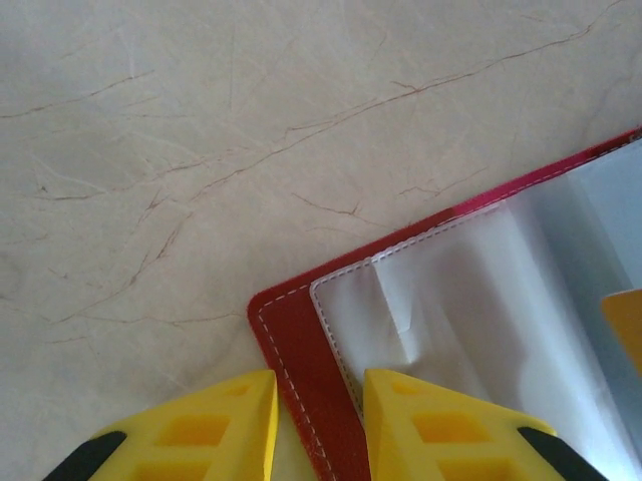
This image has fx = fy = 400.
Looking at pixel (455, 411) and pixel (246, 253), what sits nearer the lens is pixel (455, 411).
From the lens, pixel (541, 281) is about 10.7 cm away.
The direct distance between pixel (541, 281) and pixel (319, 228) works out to 6.2 cm.
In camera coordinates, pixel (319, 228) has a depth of 10.1 cm.
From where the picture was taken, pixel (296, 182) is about 10.2 cm away.
